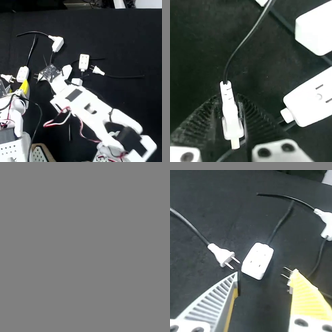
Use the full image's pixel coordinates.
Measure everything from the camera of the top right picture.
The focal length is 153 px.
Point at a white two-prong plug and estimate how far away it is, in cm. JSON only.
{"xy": [230, 116], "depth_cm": 12.0}
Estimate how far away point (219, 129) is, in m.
0.146
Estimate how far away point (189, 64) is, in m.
0.142
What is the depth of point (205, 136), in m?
0.087
